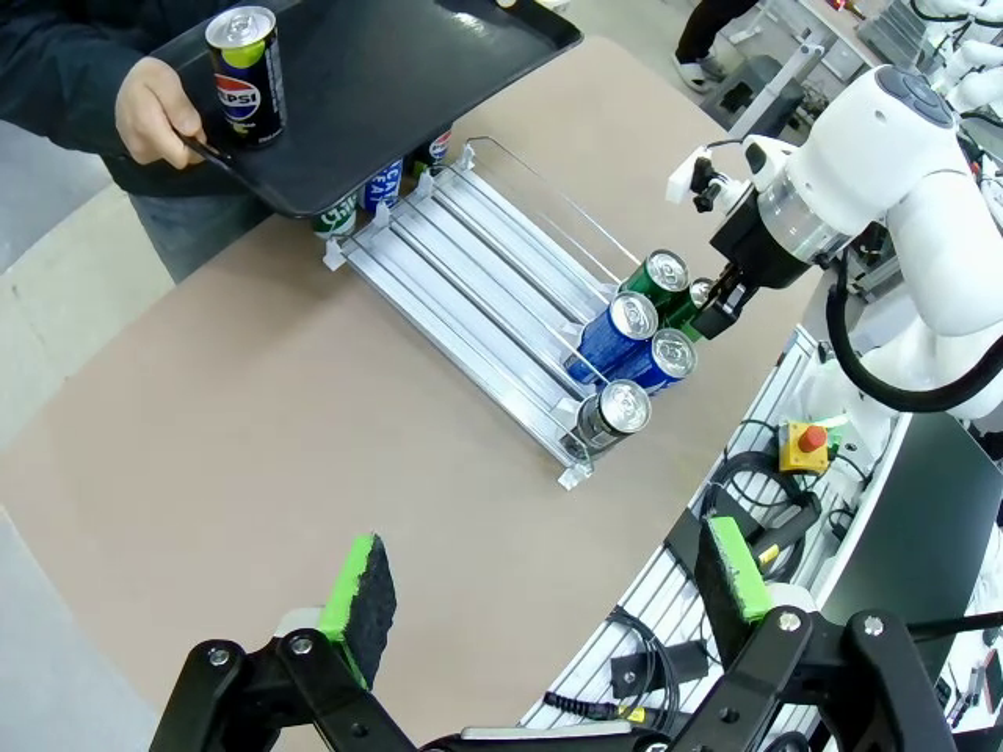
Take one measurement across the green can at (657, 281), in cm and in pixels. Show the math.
Real span ~ 4.9 cm
Edge pixels: (639, 264), (674, 297)
Apparent span = sqrt((674 - 639)**2 + (297 - 264)**2) = 48 px
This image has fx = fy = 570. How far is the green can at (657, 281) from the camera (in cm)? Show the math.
Depth = focal length * real span / apparent span = 570 * 4.9 / 48 = 58.2 cm
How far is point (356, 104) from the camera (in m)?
0.491
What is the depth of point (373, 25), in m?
0.527
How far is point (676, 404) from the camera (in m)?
0.685
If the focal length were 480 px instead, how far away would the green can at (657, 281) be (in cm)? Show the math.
Depth = focal length * real span / apparent span = 480 * 4.9 / 48 = 49.0 cm
